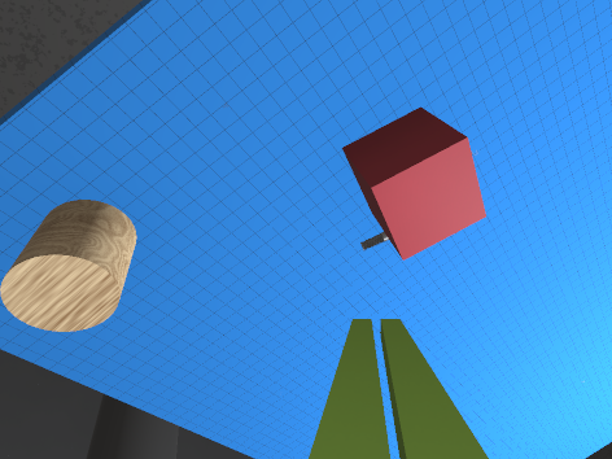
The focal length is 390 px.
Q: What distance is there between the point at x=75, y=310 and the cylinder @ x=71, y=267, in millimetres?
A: 22 millimeters.
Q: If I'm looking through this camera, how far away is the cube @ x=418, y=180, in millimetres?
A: 169 millimeters.
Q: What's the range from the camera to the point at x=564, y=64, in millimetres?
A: 202 millimeters.
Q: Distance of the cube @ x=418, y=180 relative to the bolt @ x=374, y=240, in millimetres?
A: 72 millimeters.
